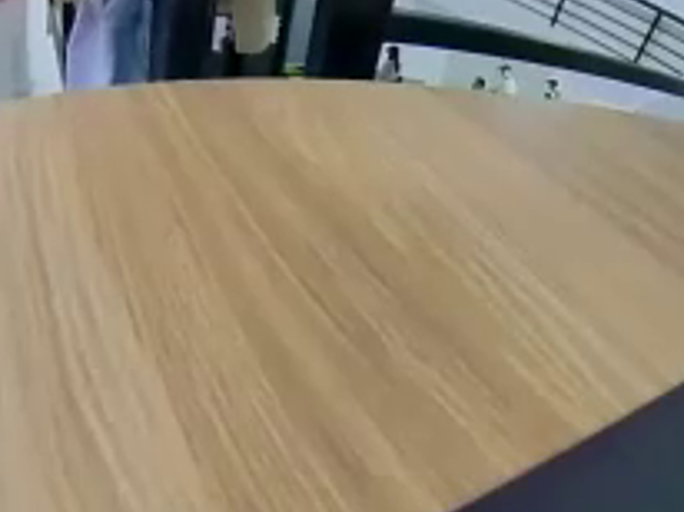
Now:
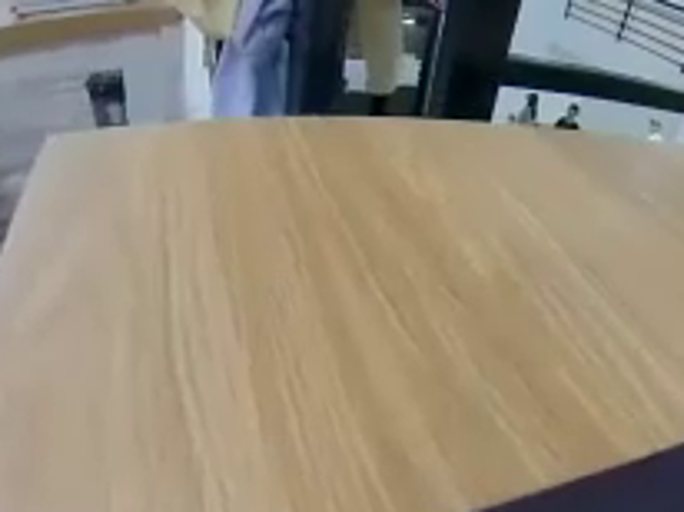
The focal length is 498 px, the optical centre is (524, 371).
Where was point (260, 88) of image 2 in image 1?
[120, 52]
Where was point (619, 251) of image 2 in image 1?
[532, 215]
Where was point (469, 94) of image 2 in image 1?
[351, 51]
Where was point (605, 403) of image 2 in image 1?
[551, 380]
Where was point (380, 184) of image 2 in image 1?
[273, 154]
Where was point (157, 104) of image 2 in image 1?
[3, 81]
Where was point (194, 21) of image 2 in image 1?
out of view
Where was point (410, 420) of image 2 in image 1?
[357, 422]
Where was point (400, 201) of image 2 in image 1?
[298, 172]
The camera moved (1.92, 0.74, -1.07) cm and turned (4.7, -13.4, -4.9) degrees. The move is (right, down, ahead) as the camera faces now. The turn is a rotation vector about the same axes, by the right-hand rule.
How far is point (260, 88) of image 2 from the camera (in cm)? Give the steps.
Match in image 1: (120, 52)
Lens distortion: too large to triangulate
Depth ≈ 39.1 cm
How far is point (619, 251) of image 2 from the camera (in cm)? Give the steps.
Match in image 1: (532, 215)
Lens distortion: small
With the camera's turn undone = (532, 215) rotated by (-4.7, 13.4, 4.9) degrees = (661, 261)
Shift in x = 661 - 619 = 42 px
Pixels from centre = 661 - 524 = 137 px
Depth = (focal length · move right - pixels from centre · move ahead) / shift = (498 · 1.92 - 137 · (-1.07)) / 42 = (956.16 - (-146.59)) / 42 = 1102.75 / 42 = 26.3 cm
